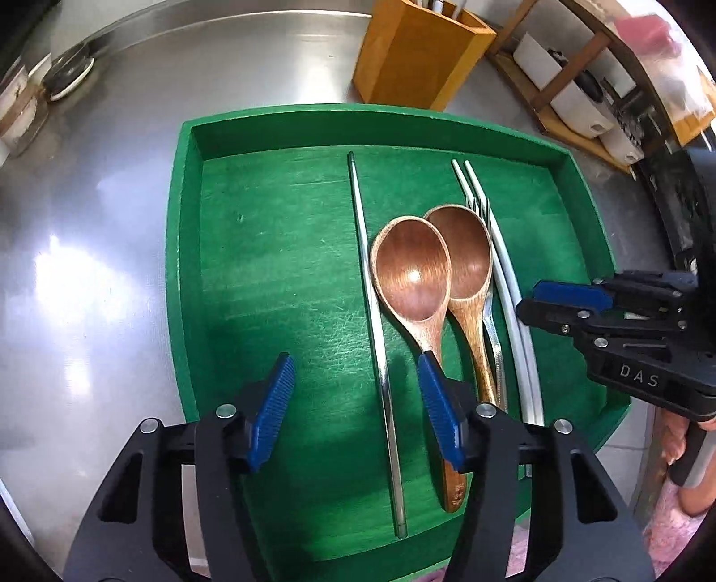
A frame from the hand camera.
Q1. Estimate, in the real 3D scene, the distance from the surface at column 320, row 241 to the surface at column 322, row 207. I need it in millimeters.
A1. 21 millimetres

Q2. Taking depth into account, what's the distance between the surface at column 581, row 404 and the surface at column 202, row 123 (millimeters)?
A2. 340 millimetres

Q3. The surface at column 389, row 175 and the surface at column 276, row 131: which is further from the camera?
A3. the surface at column 389, row 175

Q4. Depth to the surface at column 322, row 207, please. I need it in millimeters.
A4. 148 millimetres

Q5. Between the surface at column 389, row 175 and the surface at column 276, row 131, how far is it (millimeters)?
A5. 74 millimetres

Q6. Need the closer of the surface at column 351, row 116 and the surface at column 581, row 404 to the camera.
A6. the surface at column 351, row 116

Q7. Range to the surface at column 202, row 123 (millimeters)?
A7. 109 millimetres

